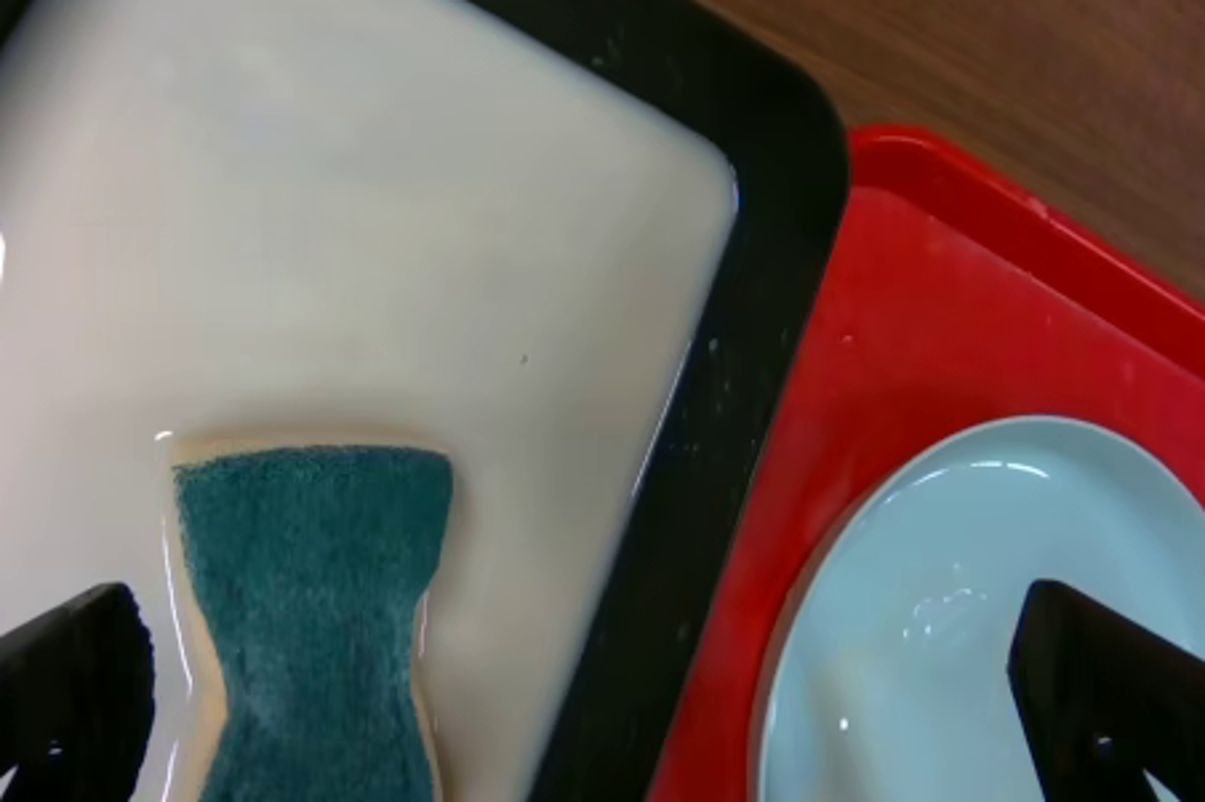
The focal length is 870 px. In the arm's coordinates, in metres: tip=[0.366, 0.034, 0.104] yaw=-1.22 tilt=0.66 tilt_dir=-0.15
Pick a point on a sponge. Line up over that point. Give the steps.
Sponge: pixel (310, 520)
Spot straight below the gripper: (431, 534)
Error right in the image ~ -0.023 m
Error up in the image ~ 0.003 m
Image right, in the arm's axes = (cos(yaw), sin(yaw)) = (cos(-1.22), sin(-1.22)) = (0.344, -0.939)
Image up, in the arm's axes = (-sin(yaw), cos(yaw)) = (0.939, 0.344)
Move = error right * image right + error up * image up = -0.023 * (0.344, -0.939) + 0.003 * (0.939, 0.344) = (-0.005, 0.023) m
Goal = tip + move = (0.366, 0.034) + (-0.005, 0.023) = (0.361, 0.057) m
Length of the move = sqrt((-0.005)**2 + 0.023**2) = 0.024 m
Already lined up (within 0.02 m)? 0.024 >= 0.02, so no
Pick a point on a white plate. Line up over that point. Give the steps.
White plate: pixel (1035, 499)
Spot straight below the gripper: (431, 534)
Error right in the image ~ 0.194 m
Error up in the image ~ -0.001 m
Image right, in the arm's axes = (cos(yaw), sin(yaw)) = (cos(-1.22), sin(-1.22)) = (0.344, -0.939)
Image up, in the arm's axes = (-sin(yaw), cos(yaw)) = (0.939, 0.344)
Move = error right * image right + error up * image up = 0.194 * (0.344, -0.939) + (-0.001) * (0.939, 0.344) = (0.066, -0.183) m
Goal = tip + move = (0.366, 0.034) + (0.066, -0.183) = (0.432, -0.149) m
Length of the move = sqrt(0.066**2 + (-0.183)**2) = 0.195 m
Already lined up (within 0.02 m)? 0.195 >= 0.02, so no
